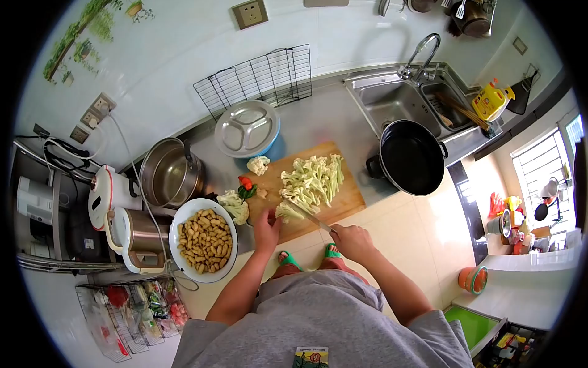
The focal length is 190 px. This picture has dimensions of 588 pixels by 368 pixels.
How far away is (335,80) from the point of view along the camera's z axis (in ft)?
2.409

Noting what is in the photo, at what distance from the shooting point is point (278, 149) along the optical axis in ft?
2.327

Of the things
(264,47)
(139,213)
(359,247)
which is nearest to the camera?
(359,247)

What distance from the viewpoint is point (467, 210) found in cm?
117.1

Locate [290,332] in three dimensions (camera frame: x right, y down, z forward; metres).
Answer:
(-0.007, 0.213, 0.212)

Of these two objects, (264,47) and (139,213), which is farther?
(139,213)

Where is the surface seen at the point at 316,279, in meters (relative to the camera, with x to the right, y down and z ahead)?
(0.050, 0.222, 0.404)

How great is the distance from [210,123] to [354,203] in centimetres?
64.7

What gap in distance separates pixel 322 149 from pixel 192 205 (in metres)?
0.475

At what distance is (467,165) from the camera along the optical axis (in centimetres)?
136.7

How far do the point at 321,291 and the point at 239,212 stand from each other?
34.4 cm

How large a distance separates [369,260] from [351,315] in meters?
0.159

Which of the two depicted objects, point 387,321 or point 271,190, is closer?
point 387,321

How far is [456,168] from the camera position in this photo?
4.288ft

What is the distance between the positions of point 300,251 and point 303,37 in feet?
3.913

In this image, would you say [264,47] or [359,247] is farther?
[264,47]

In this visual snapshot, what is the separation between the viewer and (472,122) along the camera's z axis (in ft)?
2.143

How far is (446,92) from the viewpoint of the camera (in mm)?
762

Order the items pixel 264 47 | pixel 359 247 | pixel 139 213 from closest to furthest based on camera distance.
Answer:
1. pixel 359 247
2. pixel 264 47
3. pixel 139 213

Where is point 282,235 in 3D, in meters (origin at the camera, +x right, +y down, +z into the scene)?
(-0.037, 0.158, 0.575)

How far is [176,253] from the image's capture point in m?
0.530

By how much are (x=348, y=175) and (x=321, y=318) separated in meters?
0.449

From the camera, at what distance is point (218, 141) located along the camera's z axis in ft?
1.928
